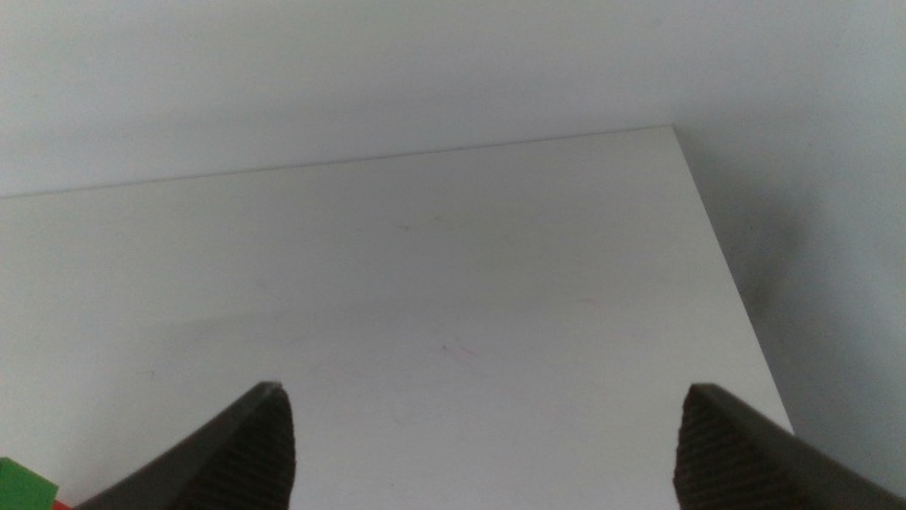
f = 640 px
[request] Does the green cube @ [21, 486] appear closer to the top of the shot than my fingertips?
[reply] no
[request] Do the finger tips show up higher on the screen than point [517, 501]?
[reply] yes
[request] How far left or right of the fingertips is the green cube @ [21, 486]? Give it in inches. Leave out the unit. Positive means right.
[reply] -9.6
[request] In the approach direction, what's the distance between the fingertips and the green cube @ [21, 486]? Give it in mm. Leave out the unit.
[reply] 184
